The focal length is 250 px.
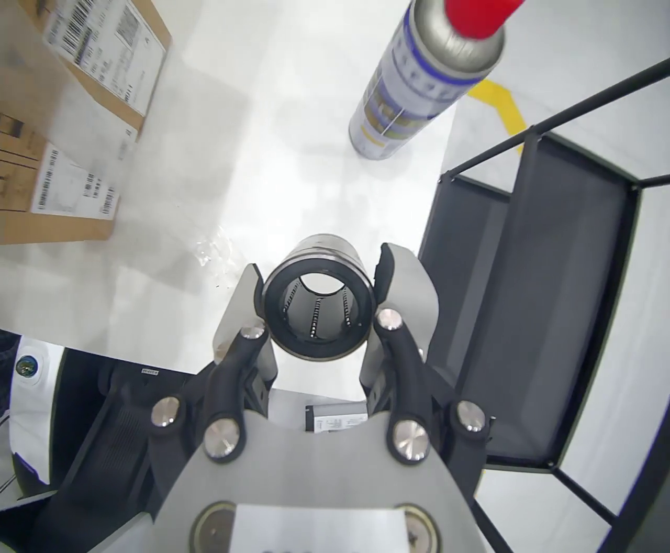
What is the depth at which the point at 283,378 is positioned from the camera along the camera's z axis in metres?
0.314

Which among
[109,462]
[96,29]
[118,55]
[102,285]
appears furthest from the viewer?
[109,462]

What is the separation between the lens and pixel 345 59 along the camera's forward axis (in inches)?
10.96

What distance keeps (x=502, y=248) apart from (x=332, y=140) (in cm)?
49.2

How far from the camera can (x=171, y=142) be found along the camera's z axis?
26.7 centimetres

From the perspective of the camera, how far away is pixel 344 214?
0.976 ft

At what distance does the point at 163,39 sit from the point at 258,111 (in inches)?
4.60

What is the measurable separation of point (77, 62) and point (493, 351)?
2.562 ft

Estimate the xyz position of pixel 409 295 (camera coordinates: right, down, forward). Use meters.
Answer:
(0.032, 0.012, 0.097)

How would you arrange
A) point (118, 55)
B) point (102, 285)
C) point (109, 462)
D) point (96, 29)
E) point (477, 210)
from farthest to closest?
point (477, 210)
point (109, 462)
point (102, 285)
point (118, 55)
point (96, 29)

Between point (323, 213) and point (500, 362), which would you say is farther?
point (500, 362)

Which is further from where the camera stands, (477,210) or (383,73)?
(477,210)

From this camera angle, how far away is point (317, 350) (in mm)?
113

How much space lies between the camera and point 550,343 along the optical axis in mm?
582

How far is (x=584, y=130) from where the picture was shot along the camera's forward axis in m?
1.025

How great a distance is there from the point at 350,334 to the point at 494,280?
0.580 m

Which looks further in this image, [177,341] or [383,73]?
[177,341]

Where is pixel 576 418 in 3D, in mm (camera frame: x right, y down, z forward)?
(652, 400, 580)

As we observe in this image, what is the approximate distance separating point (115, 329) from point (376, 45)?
454 millimetres

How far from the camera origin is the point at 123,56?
0.660 ft

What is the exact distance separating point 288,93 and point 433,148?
0.183 metres

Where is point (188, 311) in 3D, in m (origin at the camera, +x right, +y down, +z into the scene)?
(-0.163, 0.055, 0.289)

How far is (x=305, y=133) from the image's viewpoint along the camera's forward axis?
11.15 inches
